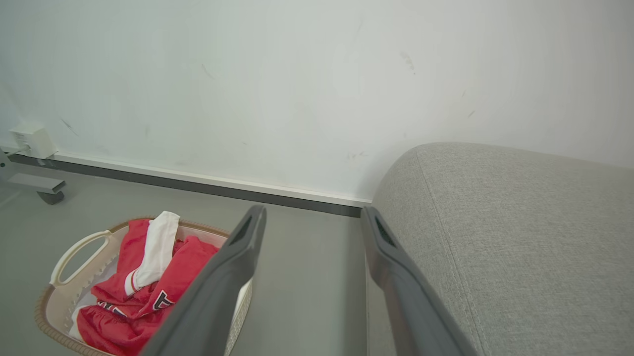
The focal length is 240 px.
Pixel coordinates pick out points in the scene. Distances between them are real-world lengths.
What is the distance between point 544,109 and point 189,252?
2.380 ft

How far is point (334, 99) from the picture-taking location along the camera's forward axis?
0.52 meters

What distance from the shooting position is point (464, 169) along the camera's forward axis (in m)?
0.33

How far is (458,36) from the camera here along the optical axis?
1.370ft

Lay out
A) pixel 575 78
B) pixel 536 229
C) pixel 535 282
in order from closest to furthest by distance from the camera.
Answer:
pixel 535 282
pixel 536 229
pixel 575 78

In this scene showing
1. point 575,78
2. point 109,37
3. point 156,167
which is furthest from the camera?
point 156,167

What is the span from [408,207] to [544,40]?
1.349 ft

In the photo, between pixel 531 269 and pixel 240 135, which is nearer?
pixel 531 269

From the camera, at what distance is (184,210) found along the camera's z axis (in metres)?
0.69

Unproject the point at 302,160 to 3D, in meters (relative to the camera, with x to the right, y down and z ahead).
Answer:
(-0.033, -0.095, 0.634)

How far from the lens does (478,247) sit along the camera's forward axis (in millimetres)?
231

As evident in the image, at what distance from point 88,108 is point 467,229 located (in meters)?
0.90

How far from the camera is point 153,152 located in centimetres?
68.6

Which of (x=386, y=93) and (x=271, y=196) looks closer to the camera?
(x=386, y=93)

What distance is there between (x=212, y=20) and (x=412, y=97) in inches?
16.96

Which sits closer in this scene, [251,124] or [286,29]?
[286,29]

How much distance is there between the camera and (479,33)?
40.9cm

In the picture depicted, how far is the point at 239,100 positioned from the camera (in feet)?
1.82

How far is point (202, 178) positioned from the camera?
28.01 inches

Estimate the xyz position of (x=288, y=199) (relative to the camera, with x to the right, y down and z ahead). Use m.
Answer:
(-0.081, 0.007, 0.723)

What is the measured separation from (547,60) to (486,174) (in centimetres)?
31.6

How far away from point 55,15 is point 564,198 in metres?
0.98

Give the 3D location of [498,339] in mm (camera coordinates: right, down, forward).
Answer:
(139, 108, 173)
